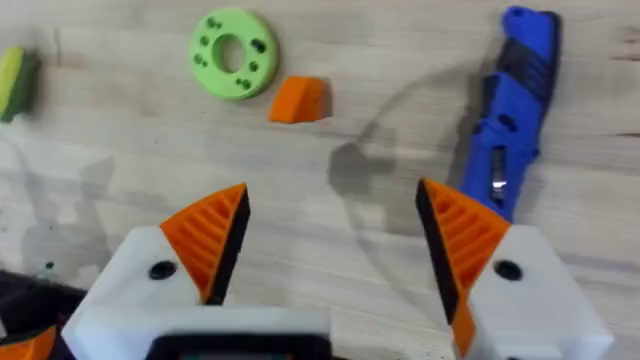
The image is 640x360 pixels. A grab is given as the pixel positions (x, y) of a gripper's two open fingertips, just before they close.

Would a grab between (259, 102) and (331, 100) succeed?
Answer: Yes

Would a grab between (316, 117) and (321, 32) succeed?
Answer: No

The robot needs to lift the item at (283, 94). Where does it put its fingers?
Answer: [[291, 130], [302, 74]]

